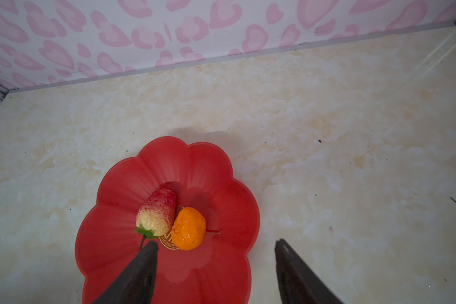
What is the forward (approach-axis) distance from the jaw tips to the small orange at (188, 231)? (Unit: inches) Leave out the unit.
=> 3.5
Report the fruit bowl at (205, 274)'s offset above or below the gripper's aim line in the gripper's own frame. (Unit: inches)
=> down by 6.2
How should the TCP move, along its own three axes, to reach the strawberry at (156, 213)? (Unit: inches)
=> left by 3.1, then down by 3.5, then forward by 4.5
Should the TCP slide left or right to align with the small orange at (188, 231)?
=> left
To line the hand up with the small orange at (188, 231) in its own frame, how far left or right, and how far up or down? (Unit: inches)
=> left by 1.2, then down by 3.7
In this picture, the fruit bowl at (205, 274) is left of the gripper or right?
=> left
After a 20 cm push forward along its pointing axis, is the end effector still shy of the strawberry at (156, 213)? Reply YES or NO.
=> NO
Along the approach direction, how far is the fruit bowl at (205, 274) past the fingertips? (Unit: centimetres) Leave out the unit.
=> 7.5
